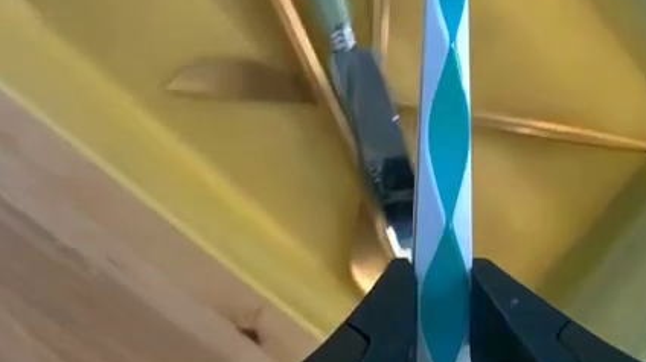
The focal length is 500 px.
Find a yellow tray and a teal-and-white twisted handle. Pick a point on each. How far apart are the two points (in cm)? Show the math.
Yellow tray: at (640, 43), depth: about 22.1 cm
Teal-and-white twisted handle: at (444, 184), depth: about 10.1 cm
Offset across the image: about 12.1 cm
Depth offset = 22.1 - 10.1 = 12.0 cm
Straight-line distance = sqrt(offset across the image^2 + depth offset^2) = sqrt(12.1^2 + 12.0^2) = 17.0 cm
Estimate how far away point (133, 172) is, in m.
0.18
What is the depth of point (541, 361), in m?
0.06
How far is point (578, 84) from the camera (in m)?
0.22
